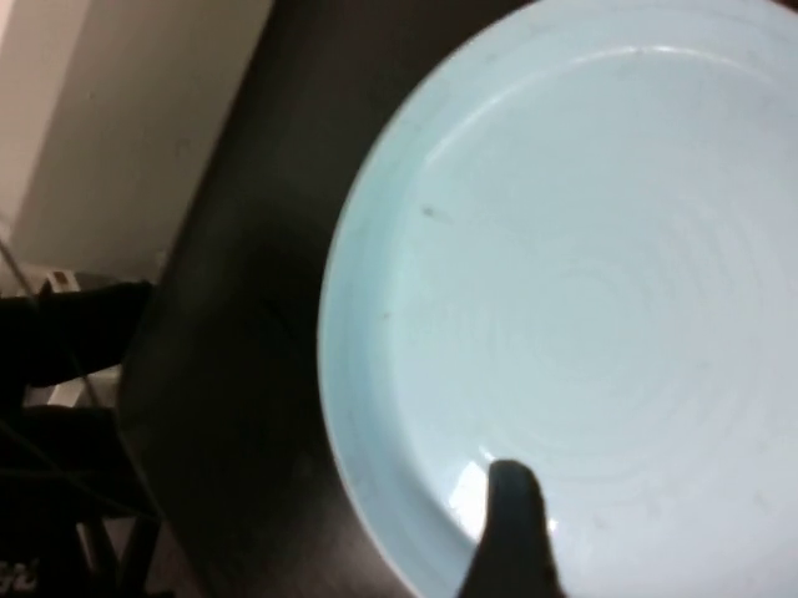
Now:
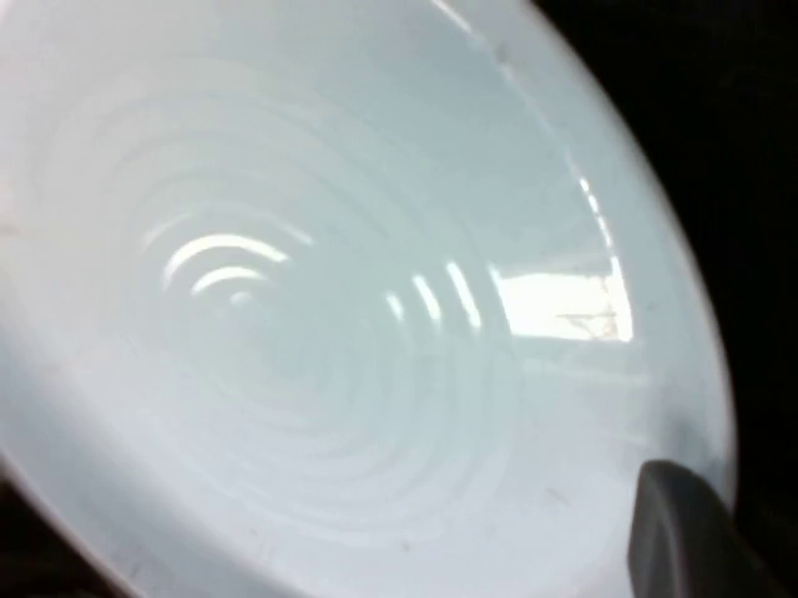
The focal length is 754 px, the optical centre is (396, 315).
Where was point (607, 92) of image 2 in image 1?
out of view
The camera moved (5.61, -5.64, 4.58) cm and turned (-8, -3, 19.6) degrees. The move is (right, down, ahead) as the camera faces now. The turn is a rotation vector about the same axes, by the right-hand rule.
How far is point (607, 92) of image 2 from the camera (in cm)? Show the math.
In image 1: out of view, so can't triangulate
Depth by eye ≈ 11.6 cm
